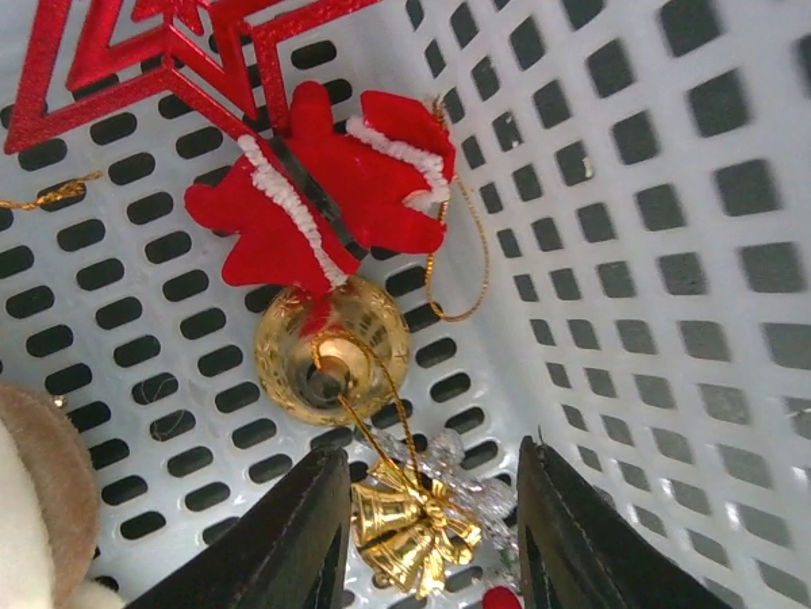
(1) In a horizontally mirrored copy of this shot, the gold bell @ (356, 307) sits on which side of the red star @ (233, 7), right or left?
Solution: left
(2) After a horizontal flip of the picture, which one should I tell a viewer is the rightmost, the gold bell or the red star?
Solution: the red star
